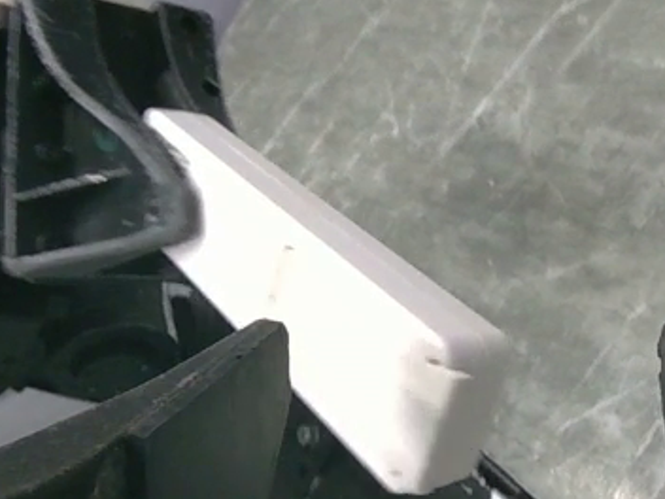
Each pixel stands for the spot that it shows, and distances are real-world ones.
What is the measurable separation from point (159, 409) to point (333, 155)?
1.485 feet

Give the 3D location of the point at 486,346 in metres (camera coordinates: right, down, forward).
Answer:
(0.030, 0.019, 0.159)

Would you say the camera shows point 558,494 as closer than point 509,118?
Yes

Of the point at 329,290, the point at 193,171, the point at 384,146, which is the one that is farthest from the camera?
the point at 384,146

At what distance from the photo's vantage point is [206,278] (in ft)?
0.750

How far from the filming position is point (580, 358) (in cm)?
36.5

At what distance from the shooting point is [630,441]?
0.335 m

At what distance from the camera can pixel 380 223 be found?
1.630ft

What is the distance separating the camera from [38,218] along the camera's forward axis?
0.919ft

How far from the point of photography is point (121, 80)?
0.308 meters

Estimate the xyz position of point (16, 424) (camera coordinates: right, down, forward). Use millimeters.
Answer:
(-157, 89, 458)

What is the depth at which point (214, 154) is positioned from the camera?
232mm

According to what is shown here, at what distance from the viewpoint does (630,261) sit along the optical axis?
0.357m

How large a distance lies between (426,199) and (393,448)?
1.040 feet

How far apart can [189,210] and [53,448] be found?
140 millimetres

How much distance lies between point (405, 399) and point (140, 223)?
0.113 m

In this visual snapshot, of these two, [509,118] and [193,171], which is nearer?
[193,171]

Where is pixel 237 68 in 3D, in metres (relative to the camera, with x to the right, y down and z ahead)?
(-0.073, -0.144, 0.679)

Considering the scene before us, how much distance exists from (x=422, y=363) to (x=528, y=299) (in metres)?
0.250

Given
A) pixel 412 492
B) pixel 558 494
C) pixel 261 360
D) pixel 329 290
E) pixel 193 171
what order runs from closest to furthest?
pixel 261 360
pixel 412 492
pixel 329 290
pixel 193 171
pixel 558 494

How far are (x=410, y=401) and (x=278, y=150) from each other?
454 millimetres

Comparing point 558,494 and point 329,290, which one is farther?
point 558,494

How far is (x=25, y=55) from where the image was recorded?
0.288m
